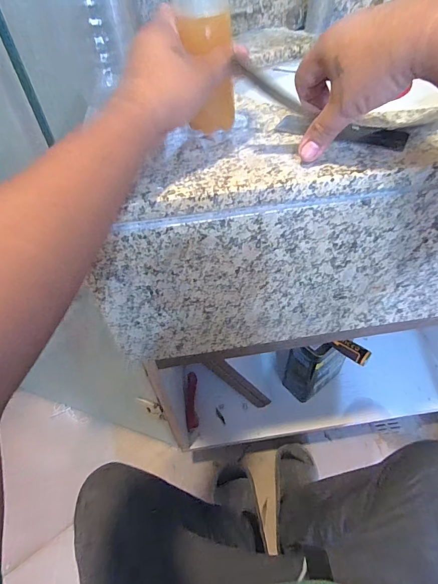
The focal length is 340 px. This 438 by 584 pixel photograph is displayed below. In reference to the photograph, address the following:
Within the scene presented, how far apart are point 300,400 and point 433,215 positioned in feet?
2.327

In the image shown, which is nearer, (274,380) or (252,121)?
(252,121)

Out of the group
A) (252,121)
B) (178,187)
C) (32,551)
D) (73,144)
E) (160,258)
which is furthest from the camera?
(32,551)

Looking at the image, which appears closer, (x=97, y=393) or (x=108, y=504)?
(x=108, y=504)

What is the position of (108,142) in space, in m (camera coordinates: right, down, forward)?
(-0.080, -0.108, 0.244)

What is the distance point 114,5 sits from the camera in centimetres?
49.4

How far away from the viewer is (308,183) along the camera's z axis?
1.009ft

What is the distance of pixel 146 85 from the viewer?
10.35 inches

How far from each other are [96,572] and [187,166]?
556 mm

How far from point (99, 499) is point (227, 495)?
0.481 m

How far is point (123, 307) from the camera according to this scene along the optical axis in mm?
396

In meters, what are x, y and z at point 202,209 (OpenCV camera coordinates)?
(-0.015, -0.076, 0.311)

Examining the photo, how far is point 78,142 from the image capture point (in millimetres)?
233

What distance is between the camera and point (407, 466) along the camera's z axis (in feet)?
1.857

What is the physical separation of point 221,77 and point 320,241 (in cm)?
18.3

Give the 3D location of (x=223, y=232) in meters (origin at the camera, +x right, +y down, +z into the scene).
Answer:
(0.004, -0.059, 0.334)

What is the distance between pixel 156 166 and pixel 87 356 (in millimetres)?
939

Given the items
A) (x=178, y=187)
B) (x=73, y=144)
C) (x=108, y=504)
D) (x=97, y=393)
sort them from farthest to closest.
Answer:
(x=97, y=393) > (x=108, y=504) > (x=178, y=187) > (x=73, y=144)

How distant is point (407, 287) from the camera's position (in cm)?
44.6

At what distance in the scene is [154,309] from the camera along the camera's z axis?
1.331 ft

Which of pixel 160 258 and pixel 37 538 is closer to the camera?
pixel 160 258

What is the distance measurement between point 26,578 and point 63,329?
0.651 metres

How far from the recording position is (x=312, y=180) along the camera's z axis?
0.307 m
